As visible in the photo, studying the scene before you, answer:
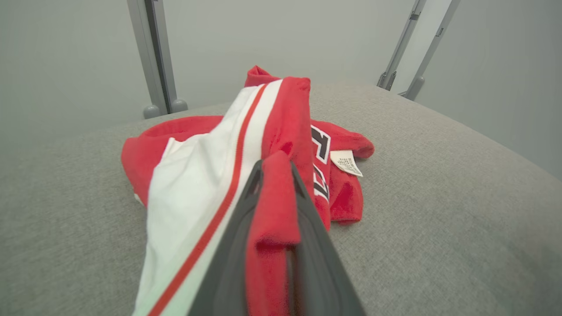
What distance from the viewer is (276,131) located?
0.103 meters

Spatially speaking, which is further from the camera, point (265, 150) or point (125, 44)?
point (125, 44)

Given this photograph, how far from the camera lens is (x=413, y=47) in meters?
0.980

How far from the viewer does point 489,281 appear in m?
0.159

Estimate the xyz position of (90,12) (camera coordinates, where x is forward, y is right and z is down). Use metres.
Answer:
(0.364, -0.344, -0.249)

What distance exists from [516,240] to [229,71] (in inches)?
24.62

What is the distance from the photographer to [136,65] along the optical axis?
1.489 feet

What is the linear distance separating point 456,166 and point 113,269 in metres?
0.361

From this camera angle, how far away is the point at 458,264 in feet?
0.542

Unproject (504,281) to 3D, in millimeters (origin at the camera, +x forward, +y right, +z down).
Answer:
(161, 181, 106)

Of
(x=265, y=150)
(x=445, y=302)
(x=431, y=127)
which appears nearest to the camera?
(x=265, y=150)

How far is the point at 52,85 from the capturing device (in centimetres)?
38.7

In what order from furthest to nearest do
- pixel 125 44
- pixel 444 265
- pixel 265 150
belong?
pixel 125 44 → pixel 444 265 → pixel 265 150

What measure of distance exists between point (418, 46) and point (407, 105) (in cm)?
80.2

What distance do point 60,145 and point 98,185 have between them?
9.3 cm

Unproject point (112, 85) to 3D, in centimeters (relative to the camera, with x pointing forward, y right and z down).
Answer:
(44.8, -36.2, -14.1)

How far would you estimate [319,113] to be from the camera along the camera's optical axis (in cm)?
32.2

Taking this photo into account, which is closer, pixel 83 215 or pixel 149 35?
pixel 83 215

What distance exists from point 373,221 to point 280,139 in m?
0.132

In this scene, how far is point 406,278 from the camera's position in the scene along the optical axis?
0.493ft

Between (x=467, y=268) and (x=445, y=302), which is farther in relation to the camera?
(x=467, y=268)

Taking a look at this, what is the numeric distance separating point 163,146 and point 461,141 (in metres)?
0.401

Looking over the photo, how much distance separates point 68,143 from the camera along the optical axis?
0.216 m
